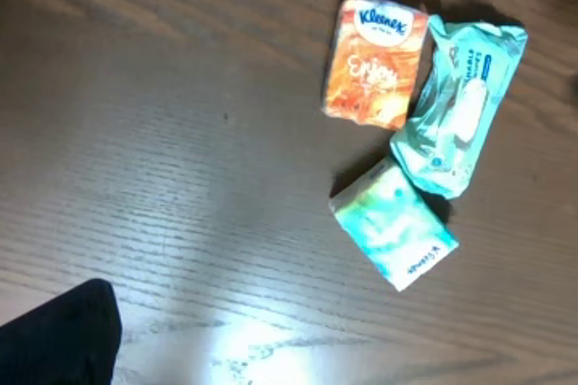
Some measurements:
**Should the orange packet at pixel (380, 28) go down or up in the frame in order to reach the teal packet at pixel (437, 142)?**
Down

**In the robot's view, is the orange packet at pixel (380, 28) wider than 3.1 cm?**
Yes

